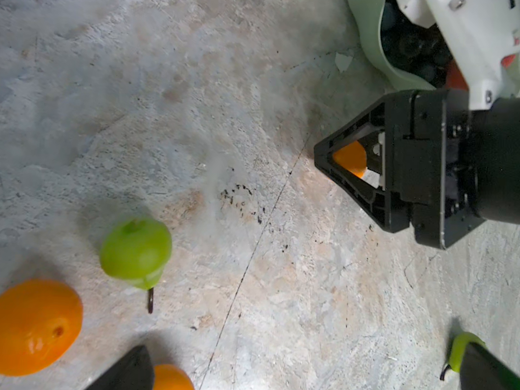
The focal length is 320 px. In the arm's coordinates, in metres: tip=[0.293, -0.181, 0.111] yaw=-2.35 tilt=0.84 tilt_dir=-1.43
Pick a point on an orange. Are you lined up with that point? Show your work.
Orange: at (28, 326)
Going straight down, the gripper lands at: (197, 300)
Gap right in the image ≈ -0.070 m
Gap up in the image ≈ 0.004 m
Image right, in the arm's axes = (cos(yaw), sin(yaw)) = (cos(-2.35), sin(-2.35)) = (-0.703, -0.711)
Image up, in the arm's axes = (-sin(yaw), cos(yaw)) = (0.711, -0.703)
Move = gap right × image right + gap up × image up = -0.070 × (-0.703, -0.711) + 0.004 × (0.711, -0.703) = (0.052, 0.047) m
Goal = tip + move = (0.293, -0.181) + (0.052, 0.047) = (0.345, -0.134) m
Distance to move = √(0.052² + 0.047²) = 0.070 m
Lined up (within 0.02 m)? 0.070 ≥ 0.02, so no
